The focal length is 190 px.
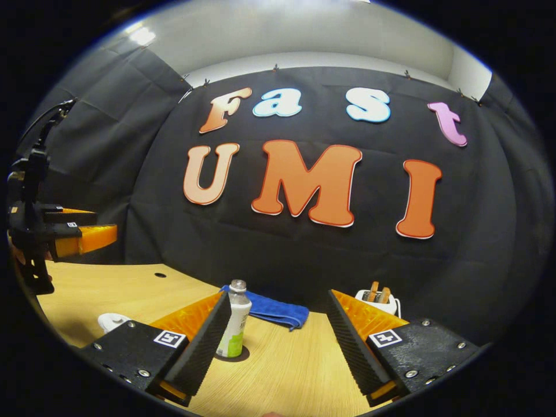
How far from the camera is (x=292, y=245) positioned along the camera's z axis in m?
0.53

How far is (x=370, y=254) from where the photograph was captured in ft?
1.48

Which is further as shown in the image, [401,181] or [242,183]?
[242,183]

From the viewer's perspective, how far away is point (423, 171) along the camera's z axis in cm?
41.6

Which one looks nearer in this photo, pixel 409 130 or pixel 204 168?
pixel 409 130

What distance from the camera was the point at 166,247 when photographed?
69.2 cm

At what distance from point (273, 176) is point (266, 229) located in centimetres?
19.0

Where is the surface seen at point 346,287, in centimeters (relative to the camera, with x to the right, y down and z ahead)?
(19.9, 25.9, 46.5)

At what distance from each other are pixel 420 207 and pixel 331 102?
51.4 centimetres

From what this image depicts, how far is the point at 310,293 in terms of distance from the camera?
0.50 metres

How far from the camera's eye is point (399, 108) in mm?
477

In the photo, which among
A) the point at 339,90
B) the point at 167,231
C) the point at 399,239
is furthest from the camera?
the point at 167,231

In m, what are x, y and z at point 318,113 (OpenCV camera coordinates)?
(0.145, -0.388, 0.573)

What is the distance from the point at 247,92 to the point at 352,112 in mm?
523

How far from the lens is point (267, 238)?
553 millimetres

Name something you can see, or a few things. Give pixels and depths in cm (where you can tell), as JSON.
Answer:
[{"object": "dark round coaster", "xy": [245, 354]}, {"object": "white teacup lid", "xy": [112, 320]}, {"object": "toaster", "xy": [379, 300]}, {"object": "water bottle", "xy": [233, 325]}, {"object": "blue towel", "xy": [267, 311], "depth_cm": 46.0}]

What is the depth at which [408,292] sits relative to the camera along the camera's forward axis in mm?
391

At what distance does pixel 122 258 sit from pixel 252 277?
0.70 metres
